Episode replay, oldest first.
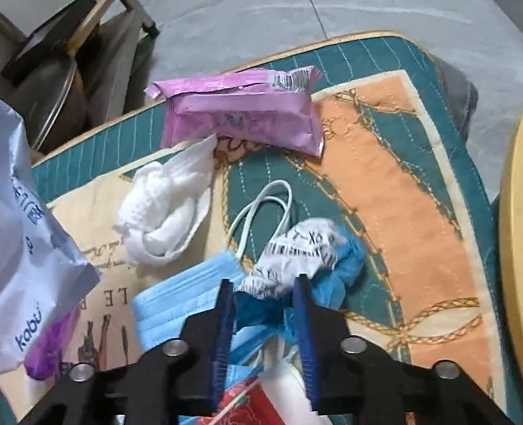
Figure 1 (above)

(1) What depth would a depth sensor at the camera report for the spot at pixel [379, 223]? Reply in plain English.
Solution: 16.8 cm.
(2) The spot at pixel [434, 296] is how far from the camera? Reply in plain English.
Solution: About 14.4 cm.
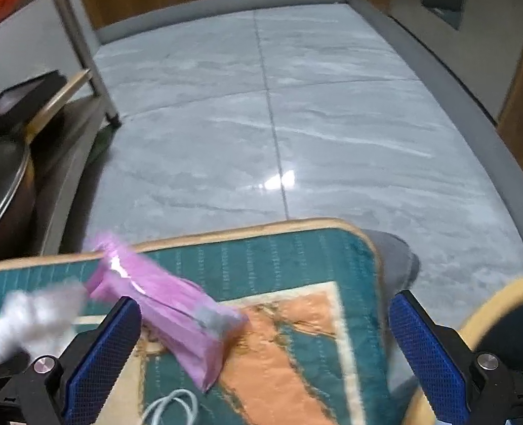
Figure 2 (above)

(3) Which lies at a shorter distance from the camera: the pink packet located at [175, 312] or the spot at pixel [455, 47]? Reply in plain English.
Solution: The pink packet located at [175, 312].
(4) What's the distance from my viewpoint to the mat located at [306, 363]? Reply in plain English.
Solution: 17.8 cm or so.
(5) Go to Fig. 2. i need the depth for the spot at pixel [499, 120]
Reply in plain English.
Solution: That's 44.6 cm.
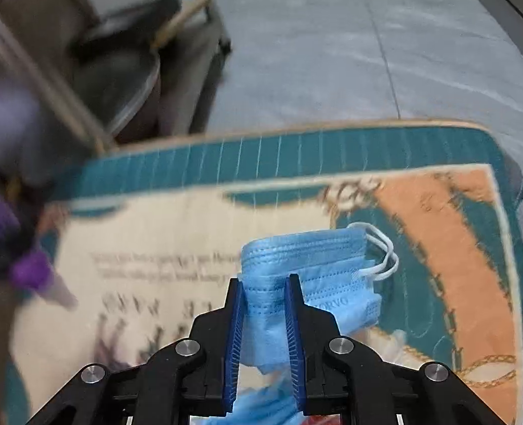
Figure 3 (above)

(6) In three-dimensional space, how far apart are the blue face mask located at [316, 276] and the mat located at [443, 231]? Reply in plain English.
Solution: My estimate is 12.5 cm.
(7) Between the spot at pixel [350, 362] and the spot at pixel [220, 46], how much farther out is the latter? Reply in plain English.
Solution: 70.1 cm, approximately.
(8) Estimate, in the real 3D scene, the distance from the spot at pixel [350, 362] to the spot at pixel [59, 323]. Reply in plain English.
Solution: About 30.0 cm.
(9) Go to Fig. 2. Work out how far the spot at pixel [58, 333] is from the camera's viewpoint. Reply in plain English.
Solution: Roughly 15.5 cm.
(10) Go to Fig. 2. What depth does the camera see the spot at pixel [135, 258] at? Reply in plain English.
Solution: Roughly 18.8 cm.
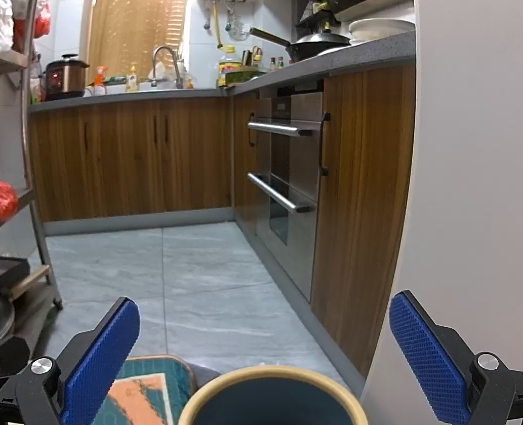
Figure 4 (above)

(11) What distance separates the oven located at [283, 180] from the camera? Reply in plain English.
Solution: The oven located at [283, 180] sits about 101.5 cm away.
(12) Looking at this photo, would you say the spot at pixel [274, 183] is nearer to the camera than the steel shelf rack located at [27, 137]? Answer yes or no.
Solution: No
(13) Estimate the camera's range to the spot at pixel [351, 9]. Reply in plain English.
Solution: The camera is 127.7 cm from the spot at pixel [351, 9].
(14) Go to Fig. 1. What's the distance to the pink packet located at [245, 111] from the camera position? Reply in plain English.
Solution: 18.0 cm.
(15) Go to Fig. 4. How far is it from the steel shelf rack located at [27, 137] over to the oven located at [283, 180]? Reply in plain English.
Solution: 86.2 cm or so.
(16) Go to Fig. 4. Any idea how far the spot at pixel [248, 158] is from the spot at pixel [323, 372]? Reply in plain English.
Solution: approx 96.7 cm
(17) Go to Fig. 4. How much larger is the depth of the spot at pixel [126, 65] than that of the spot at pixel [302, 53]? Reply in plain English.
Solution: My estimate is 75.7 cm.
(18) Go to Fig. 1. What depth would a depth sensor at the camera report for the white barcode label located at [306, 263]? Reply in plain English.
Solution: Roughly 13.8 cm.
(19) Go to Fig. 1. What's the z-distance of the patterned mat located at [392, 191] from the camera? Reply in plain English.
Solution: About 17.0 cm from the camera.
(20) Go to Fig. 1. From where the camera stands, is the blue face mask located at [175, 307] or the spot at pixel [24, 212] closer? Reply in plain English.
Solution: the spot at pixel [24, 212]
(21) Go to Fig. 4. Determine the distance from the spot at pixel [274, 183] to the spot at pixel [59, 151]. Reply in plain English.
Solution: ~123.9 cm
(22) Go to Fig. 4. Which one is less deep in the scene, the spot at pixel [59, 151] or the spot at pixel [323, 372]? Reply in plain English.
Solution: It looks like the spot at pixel [323, 372] is nearer.
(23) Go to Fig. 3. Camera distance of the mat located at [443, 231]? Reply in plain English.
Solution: Somewhere near 20.5 cm.
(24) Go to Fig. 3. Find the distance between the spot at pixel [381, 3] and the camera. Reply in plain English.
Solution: 77.2 cm.
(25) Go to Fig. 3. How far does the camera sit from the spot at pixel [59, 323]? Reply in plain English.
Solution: 25.3 cm or so.
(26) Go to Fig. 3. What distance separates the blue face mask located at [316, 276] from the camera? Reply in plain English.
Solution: 14.5 cm or so.
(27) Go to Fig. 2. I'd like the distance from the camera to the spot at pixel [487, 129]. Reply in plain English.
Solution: Close to 49.4 cm.
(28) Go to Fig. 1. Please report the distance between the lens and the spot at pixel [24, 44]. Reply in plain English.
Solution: 58.7 cm, roughly.
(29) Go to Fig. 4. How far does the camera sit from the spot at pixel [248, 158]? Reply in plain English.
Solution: The spot at pixel [248, 158] sits about 141.0 cm away.
